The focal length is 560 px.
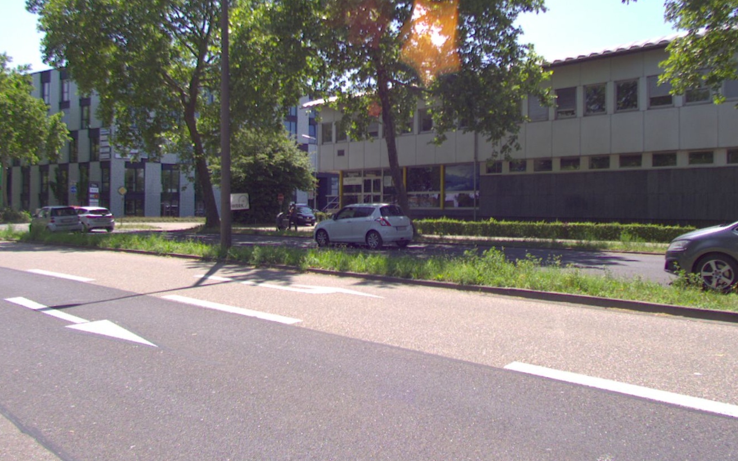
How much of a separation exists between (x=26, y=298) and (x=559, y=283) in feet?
28.7

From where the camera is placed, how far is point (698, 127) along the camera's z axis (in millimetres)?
23971

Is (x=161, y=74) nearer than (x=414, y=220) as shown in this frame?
No

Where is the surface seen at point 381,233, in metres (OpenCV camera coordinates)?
(0.40, 0.09, 18.15)

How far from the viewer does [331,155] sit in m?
40.0

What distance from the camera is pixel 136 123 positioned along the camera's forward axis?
3452 centimetres

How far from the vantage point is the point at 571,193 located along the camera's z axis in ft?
93.6

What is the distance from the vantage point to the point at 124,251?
18.0 meters

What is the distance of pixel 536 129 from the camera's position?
95.6 ft

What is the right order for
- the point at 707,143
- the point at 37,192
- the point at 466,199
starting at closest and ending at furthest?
the point at 707,143 < the point at 466,199 < the point at 37,192

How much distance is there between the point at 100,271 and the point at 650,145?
76.0ft

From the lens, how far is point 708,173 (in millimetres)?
24255

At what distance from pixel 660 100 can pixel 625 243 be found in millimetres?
12464

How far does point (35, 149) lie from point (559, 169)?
4736 centimetres

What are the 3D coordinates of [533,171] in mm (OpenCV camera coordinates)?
(8874, -3079, 29962)

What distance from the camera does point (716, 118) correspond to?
23.5m

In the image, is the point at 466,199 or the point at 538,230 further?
the point at 466,199

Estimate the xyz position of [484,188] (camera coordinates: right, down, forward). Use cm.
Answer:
(661, -234, 3204)

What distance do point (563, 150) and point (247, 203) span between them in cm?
2569

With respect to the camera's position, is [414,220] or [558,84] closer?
[414,220]

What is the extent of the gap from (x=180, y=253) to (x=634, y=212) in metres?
20.7

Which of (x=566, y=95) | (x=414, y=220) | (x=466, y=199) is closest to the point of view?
(x=414, y=220)

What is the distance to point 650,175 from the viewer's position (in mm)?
25884
